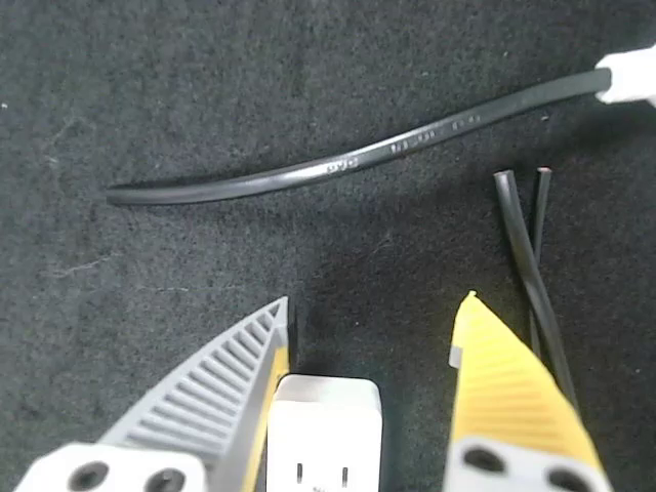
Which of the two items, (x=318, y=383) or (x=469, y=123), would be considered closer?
(x=469, y=123)

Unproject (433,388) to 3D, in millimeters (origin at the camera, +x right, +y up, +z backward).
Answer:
(34, -43, -135)

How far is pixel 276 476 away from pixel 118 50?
0.382 feet

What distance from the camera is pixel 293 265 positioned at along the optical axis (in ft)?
0.43

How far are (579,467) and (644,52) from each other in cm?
9.1

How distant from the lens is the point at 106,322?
5.28 inches

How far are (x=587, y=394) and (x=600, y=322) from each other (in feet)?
0.07

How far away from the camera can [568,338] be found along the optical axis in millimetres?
132

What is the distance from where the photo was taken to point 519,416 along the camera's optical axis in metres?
0.08

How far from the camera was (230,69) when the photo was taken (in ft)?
0.40

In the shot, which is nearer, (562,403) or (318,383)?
(562,403)

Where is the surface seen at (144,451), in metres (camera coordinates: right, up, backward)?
(-0.027, -0.033, -0.073)

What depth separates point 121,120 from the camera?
0.406 feet

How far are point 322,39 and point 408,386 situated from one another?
3.87 inches

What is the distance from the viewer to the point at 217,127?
0.405 feet

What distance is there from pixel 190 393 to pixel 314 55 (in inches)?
3.38

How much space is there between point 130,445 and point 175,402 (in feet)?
0.04

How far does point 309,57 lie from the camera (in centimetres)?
12.0

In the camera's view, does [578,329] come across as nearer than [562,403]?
No

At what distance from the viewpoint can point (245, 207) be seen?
0.417ft

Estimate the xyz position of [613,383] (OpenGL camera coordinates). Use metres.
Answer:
(0.085, -0.041, -0.134)
